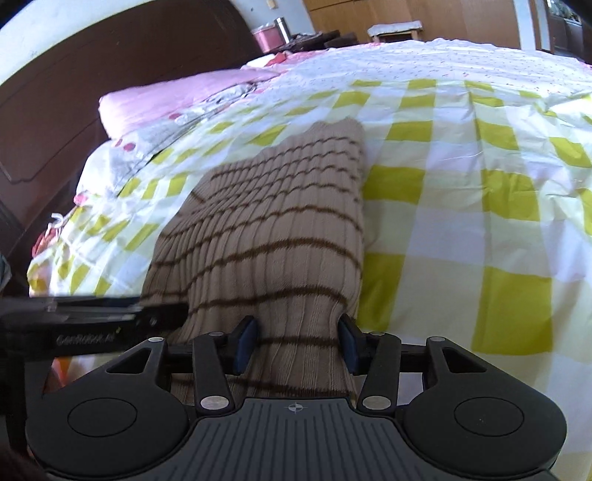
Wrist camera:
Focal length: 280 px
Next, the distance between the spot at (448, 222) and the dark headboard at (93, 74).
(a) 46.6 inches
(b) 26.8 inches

a

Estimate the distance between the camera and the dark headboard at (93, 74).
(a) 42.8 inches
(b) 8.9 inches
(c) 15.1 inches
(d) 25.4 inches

d

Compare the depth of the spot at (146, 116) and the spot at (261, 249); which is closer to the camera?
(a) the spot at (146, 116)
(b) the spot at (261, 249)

b

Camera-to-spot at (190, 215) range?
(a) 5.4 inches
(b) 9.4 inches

b

